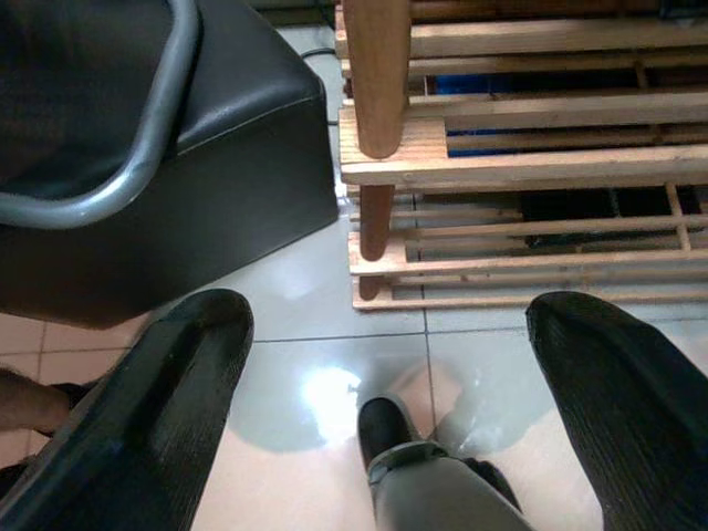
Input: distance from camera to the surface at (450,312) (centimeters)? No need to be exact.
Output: 65 cm
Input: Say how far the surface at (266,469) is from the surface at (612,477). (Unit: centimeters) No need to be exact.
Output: 63 cm
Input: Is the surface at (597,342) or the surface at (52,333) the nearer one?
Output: the surface at (597,342)
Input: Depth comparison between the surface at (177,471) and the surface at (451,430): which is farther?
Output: the surface at (451,430)
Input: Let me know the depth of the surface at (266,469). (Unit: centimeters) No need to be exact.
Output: 63 cm
